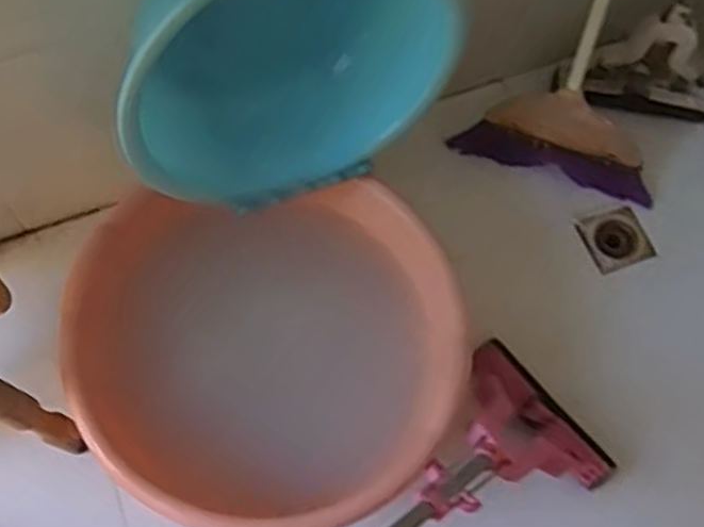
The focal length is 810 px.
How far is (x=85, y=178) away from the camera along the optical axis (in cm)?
125.0

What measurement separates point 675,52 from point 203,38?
0.854m

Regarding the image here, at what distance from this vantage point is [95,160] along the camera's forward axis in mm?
1226

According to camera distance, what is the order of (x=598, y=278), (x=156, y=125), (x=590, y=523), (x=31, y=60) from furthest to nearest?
(x=598, y=278), (x=590, y=523), (x=156, y=125), (x=31, y=60)

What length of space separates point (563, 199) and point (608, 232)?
9.6cm

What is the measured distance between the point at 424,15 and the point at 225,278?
471mm

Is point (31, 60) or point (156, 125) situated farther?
point (156, 125)

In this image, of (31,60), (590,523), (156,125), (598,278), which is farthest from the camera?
(598,278)

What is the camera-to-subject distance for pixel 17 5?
0.961 meters

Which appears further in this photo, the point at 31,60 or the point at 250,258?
the point at 250,258

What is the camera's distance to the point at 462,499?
1.079m

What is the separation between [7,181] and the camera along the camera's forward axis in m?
1.174

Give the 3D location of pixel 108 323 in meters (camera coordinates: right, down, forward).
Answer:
(-0.366, 0.089, 1.184)

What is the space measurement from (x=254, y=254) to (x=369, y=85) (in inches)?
11.84

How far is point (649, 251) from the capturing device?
4.907 feet

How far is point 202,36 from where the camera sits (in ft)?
3.610

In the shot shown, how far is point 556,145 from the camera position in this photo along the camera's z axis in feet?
4.886

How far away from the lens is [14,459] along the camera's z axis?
49.86 inches

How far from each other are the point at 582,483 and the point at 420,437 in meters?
0.342

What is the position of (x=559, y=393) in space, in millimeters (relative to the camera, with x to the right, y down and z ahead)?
(341, 217, 1397)

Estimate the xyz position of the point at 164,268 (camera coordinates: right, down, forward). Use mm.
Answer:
(-284, 8, 1204)

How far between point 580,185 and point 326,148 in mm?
531

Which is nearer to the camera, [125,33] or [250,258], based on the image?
[125,33]
